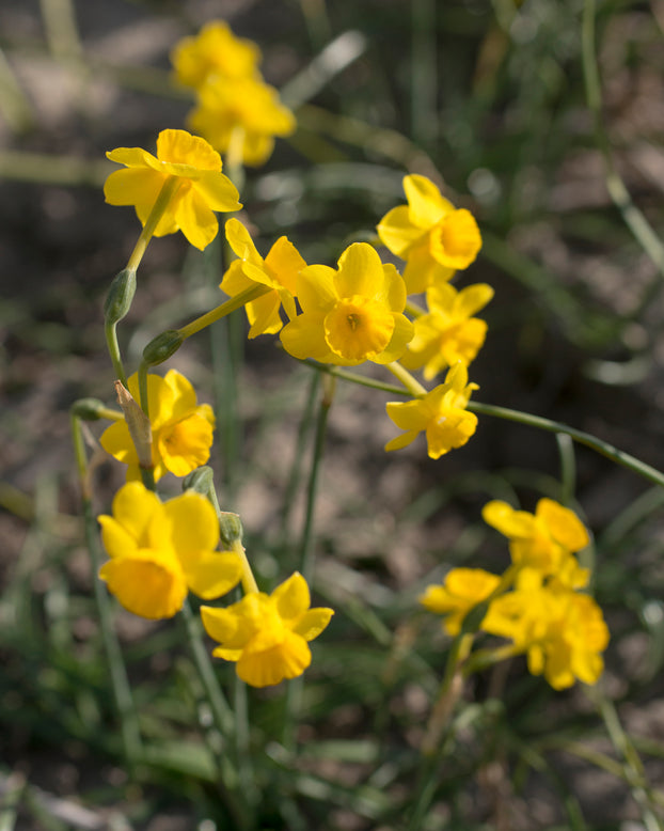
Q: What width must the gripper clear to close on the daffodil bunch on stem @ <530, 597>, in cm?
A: 3.9 centimetres.
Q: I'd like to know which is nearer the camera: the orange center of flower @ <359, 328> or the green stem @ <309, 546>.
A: The orange center of flower.
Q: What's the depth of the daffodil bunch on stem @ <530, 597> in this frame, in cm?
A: 27.5 centimetres.
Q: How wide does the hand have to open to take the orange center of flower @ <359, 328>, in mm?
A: 15 millimetres.
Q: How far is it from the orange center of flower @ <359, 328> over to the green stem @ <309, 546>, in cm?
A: 8.3 centimetres.
